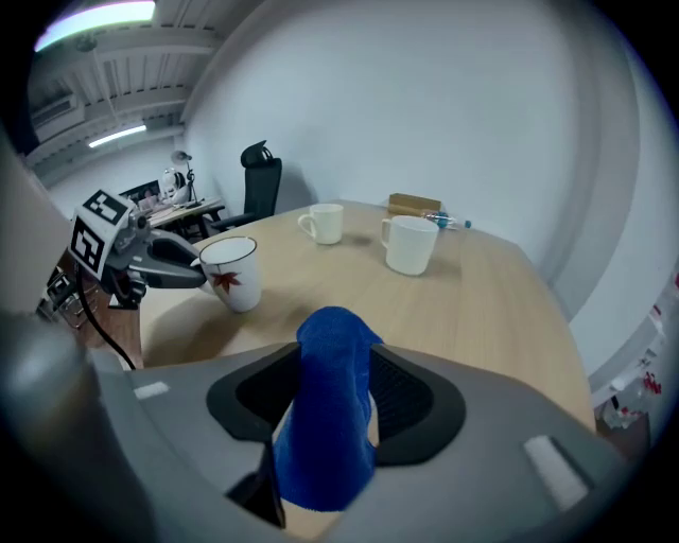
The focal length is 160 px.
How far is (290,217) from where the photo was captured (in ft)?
2.016

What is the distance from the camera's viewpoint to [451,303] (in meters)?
0.225

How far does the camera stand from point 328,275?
0.295m

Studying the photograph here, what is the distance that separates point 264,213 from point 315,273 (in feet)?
2.942

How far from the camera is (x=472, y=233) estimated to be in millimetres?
525

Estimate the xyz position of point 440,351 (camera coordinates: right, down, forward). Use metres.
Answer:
(0.122, 0.100, 0.161)

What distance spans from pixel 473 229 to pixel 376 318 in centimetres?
69.9

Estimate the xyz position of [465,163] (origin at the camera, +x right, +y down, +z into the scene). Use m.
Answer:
(0.526, -0.436, 0.497)

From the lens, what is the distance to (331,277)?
11.41 inches

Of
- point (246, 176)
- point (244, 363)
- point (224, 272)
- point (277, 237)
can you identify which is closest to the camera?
point (244, 363)

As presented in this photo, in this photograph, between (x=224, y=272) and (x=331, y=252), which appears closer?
(x=224, y=272)

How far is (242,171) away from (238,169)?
0.351 ft

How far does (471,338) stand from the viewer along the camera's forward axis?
16.9 cm

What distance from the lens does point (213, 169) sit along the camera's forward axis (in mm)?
1683

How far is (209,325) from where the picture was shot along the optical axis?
0.624ft

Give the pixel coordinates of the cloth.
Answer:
[327, 425]

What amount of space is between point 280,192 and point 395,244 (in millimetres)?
1213

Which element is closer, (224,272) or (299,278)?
(224,272)
